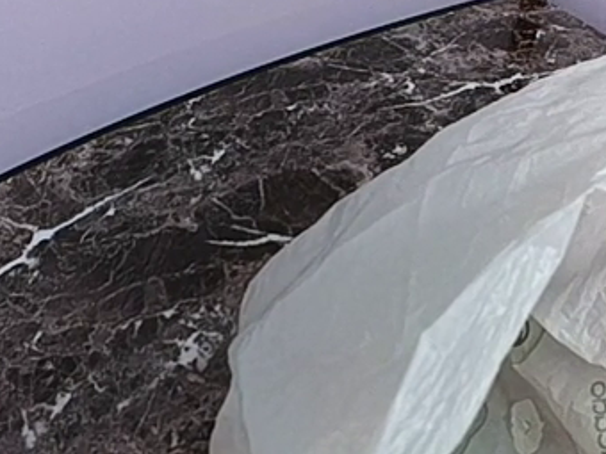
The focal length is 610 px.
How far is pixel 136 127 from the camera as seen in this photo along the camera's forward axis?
53.8 cm

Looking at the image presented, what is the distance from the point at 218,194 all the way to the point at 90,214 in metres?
0.10

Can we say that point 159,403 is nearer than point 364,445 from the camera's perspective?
No

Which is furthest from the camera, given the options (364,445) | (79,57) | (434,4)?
(434,4)

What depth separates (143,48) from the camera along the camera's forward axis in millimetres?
536

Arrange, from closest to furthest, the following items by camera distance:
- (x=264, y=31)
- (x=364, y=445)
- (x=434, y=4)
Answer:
1. (x=364, y=445)
2. (x=264, y=31)
3. (x=434, y=4)

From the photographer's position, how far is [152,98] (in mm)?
574

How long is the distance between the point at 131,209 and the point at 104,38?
163 mm

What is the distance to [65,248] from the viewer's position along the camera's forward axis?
0.43 metres

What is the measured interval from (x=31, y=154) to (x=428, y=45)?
0.44 metres

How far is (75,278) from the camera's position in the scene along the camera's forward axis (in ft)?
1.37

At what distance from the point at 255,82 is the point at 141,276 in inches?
10.19

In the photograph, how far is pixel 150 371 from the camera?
1.209 feet

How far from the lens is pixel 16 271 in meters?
0.42

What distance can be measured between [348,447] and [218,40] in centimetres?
54.7

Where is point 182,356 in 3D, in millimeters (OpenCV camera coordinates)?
(-77, 82, 378)

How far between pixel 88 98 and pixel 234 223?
0.20 meters

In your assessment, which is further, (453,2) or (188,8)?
(453,2)

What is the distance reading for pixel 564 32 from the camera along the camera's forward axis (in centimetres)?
73.8

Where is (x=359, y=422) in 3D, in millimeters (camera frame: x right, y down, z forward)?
(9, 31, 94)

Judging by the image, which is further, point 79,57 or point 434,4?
point 434,4

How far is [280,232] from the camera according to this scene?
456mm

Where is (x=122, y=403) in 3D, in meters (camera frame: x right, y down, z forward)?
(-0.111, 0.107, 0.352)
